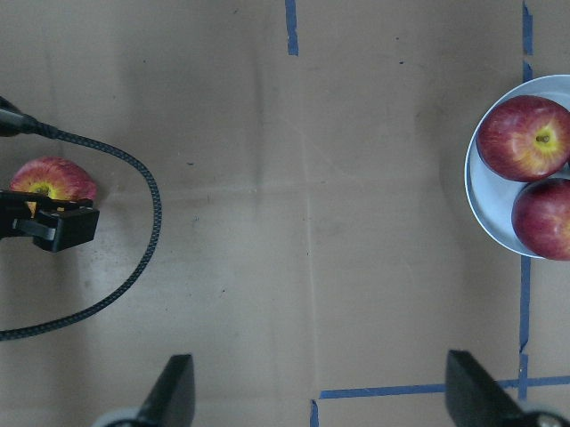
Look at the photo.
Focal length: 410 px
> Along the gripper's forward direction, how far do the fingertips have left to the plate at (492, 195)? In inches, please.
11
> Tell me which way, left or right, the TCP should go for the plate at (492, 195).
right
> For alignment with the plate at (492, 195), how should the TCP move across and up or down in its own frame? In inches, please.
right 8, then up 2
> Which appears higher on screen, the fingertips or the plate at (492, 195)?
the plate at (492, 195)
